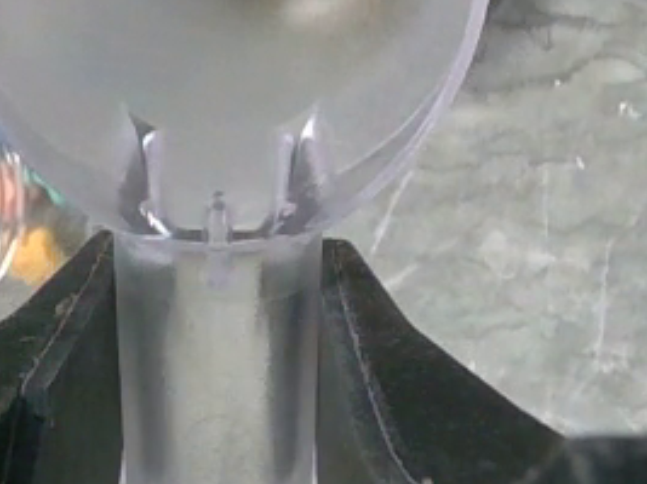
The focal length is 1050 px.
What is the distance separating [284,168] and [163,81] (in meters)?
0.016

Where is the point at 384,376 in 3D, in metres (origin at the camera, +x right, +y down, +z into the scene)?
(0.005, 0.011, 0.094)

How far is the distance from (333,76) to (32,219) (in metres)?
0.291

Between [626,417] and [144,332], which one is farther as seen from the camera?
[626,417]

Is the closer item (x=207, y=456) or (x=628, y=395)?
(x=207, y=456)

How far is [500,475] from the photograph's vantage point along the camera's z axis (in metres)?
0.072

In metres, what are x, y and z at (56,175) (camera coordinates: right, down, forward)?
(-0.029, -0.007, 0.114)

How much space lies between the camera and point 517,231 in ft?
1.083

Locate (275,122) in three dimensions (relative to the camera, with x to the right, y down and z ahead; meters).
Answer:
(-0.005, -0.013, 0.112)

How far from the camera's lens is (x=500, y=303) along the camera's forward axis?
33.4 cm

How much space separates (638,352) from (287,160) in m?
0.232

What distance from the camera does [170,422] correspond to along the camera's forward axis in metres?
0.126

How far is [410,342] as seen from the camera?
103mm

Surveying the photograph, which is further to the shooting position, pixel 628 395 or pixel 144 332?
pixel 628 395

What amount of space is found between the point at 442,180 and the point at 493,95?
31mm

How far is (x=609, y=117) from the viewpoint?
317mm

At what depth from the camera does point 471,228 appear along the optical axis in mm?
336

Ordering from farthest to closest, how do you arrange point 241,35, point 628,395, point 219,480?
point 628,395 > point 219,480 > point 241,35

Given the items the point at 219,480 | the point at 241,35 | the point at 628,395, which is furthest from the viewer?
the point at 628,395

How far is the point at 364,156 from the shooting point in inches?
4.55

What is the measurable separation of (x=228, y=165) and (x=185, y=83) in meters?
0.010

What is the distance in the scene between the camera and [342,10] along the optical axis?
10.9cm

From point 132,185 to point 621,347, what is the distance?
0.237 m
